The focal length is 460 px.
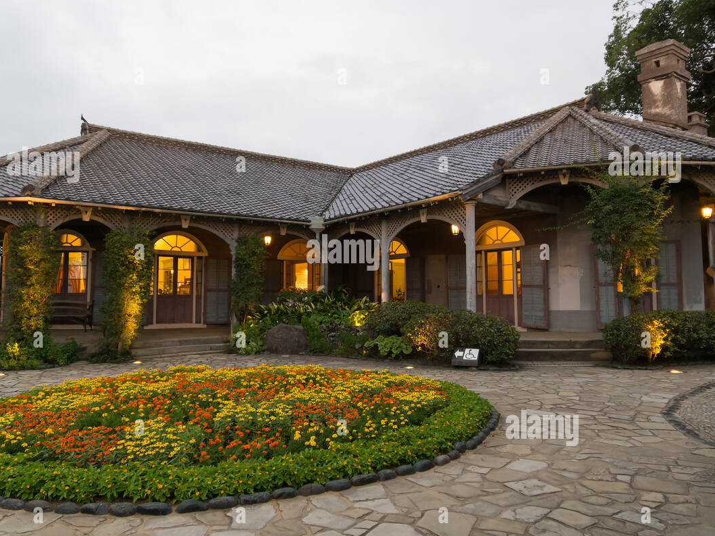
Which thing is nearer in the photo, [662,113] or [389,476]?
[389,476]

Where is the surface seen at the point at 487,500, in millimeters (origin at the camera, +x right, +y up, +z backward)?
(870, -1567, -3073)

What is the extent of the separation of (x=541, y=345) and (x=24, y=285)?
10.7 m

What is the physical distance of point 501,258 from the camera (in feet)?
42.0

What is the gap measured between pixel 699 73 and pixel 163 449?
24.4 m

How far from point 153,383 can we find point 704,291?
439 inches

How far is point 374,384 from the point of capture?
6.12 metres

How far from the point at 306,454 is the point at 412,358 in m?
6.60

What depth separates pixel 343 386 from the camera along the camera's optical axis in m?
5.97

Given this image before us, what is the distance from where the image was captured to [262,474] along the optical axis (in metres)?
3.19

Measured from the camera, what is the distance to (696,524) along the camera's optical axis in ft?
8.96

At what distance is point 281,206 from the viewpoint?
1398cm

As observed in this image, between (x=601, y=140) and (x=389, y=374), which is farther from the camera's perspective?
(x=601, y=140)

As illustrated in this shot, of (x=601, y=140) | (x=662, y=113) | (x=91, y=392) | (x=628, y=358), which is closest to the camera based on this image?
(x=91, y=392)

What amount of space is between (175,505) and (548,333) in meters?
9.94

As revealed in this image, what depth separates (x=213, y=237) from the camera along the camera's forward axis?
1473 centimetres

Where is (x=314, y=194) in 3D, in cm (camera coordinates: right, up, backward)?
(-153, 255, -1615)

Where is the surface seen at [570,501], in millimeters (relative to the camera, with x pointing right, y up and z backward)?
(1409, -1555, -3048)

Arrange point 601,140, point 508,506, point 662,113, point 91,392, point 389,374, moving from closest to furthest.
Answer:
point 508,506
point 91,392
point 389,374
point 601,140
point 662,113

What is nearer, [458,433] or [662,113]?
[458,433]

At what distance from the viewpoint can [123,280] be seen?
9759 mm

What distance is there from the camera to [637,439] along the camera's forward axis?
4.40m

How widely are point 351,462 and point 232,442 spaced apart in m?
1.18
